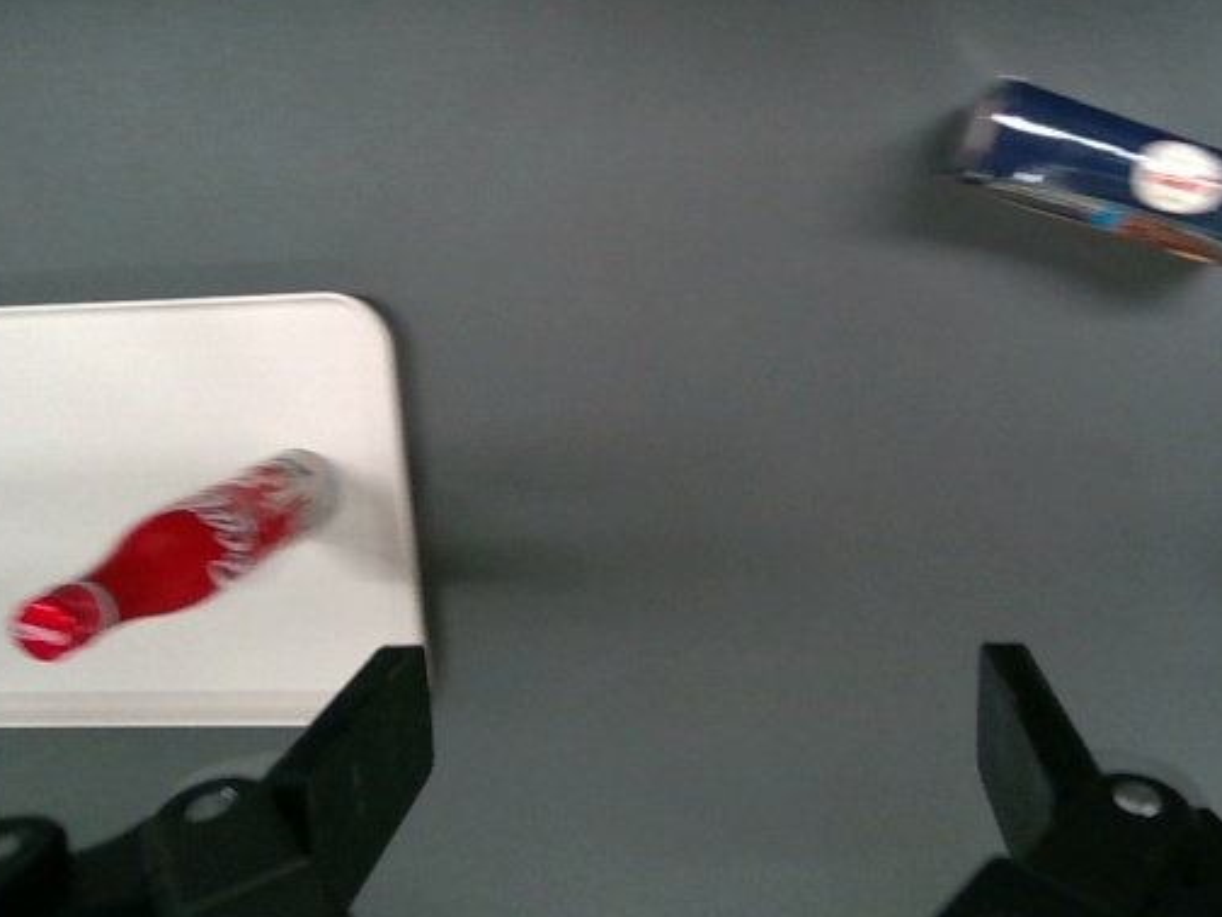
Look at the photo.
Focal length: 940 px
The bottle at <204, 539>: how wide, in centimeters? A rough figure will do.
5
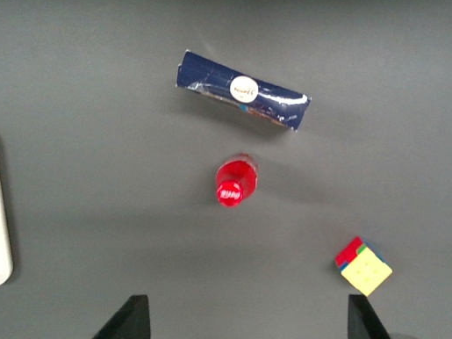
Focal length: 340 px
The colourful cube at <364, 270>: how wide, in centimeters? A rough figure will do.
7
